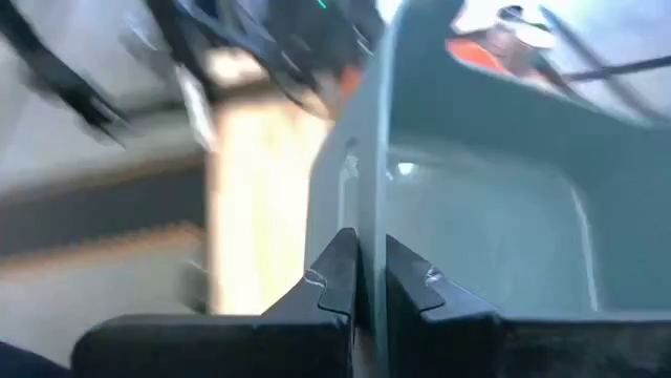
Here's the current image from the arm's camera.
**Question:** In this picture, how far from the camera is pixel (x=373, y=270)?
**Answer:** around 84 millimetres

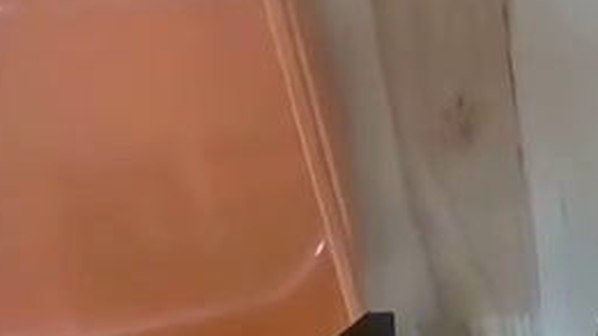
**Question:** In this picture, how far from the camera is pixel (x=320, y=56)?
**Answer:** around 234 millimetres

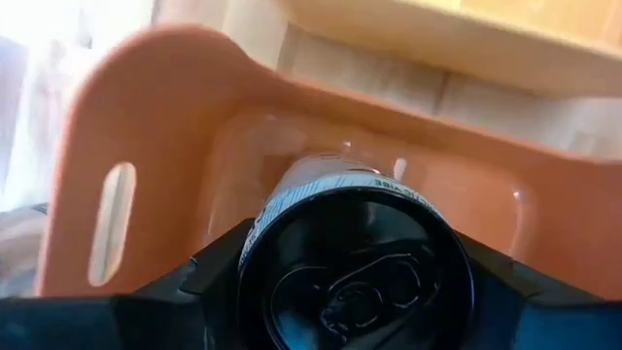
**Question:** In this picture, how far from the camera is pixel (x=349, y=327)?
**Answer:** around 67 millimetres

